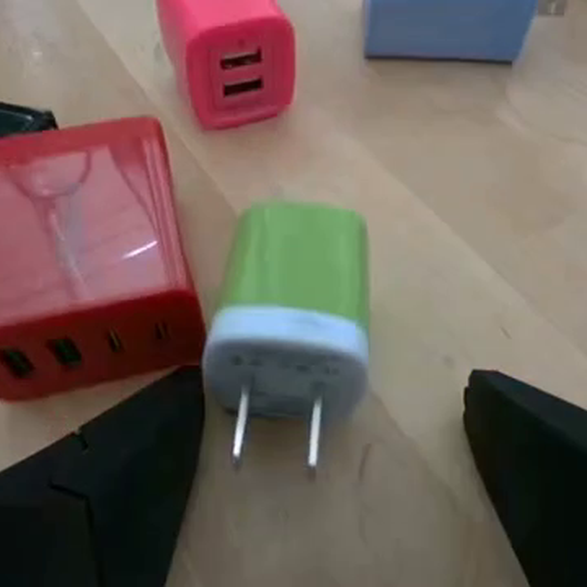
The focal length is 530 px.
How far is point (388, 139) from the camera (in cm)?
16.1
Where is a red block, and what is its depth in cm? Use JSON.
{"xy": [74, 251], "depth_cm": 9.8}
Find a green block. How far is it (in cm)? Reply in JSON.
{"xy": [286, 302], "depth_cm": 8.7}
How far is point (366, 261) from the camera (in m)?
0.10
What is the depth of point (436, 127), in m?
0.16
